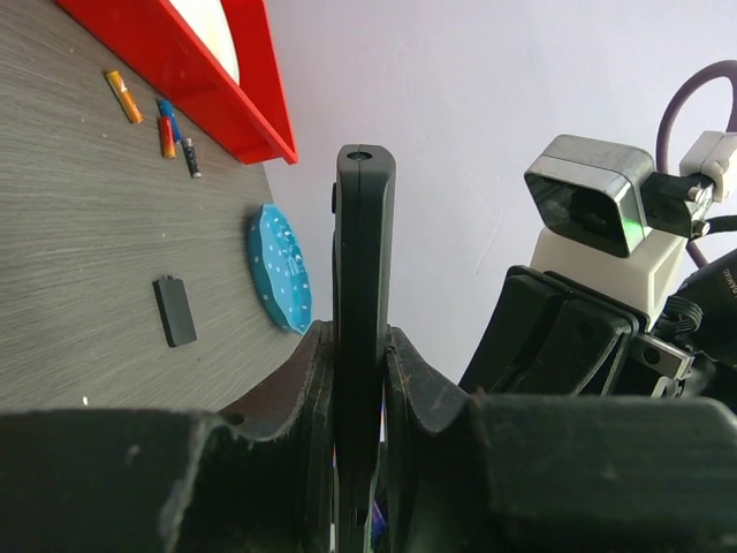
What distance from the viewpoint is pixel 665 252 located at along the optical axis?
0.558 ft

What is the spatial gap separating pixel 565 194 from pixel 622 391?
82 millimetres

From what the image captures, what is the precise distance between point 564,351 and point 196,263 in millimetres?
367

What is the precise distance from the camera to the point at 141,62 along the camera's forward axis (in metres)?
0.403

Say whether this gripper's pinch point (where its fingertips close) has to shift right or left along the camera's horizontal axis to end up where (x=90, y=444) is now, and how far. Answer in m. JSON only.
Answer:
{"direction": "left", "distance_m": 0.017}

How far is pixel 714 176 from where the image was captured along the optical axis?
0.504 ft

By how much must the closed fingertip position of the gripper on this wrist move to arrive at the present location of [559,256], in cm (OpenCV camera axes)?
(8.9, -2.8, 5.4)

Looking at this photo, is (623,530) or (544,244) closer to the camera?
(623,530)

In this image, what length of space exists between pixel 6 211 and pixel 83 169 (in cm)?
8.1

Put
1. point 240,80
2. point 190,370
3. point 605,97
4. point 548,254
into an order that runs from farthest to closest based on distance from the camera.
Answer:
point 605,97
point 240,80
point 190,370
point 548,254

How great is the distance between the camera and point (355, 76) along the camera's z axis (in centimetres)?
76.7

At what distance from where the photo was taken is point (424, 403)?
81 millimetres

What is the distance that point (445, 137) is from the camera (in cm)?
76.9

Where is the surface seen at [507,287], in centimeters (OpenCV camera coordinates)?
(5.9, 0.4, 19.4)

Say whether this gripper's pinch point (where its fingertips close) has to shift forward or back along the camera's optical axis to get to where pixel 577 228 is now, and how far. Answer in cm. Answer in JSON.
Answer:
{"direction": "forward", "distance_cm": 3.9}

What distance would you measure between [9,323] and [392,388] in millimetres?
236

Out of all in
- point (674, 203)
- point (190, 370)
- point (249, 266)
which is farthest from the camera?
point (249, 266)

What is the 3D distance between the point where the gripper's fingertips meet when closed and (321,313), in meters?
0.669

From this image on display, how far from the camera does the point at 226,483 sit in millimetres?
34

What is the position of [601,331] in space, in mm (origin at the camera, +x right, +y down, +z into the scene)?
(84, 19, 163)

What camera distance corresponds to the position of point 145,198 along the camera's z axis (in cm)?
38.3

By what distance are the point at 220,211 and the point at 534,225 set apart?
0.521 m

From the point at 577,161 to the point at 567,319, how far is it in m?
0.060

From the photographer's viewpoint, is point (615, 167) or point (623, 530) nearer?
point (623, 530)

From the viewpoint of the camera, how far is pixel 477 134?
0.765m

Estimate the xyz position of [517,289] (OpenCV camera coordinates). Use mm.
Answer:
(62, 5, 190)
